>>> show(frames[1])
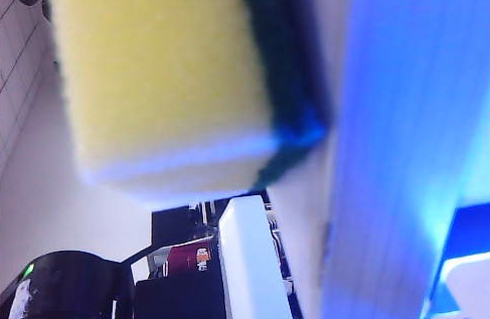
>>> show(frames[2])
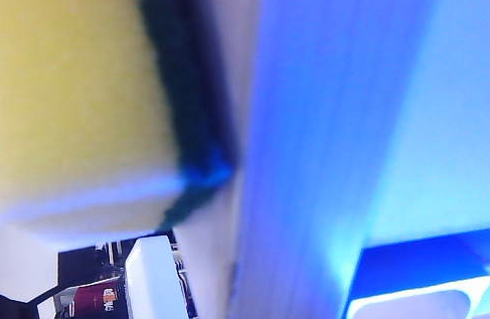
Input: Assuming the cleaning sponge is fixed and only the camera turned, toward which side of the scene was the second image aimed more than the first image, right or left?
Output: right
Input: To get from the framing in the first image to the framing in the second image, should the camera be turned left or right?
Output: right
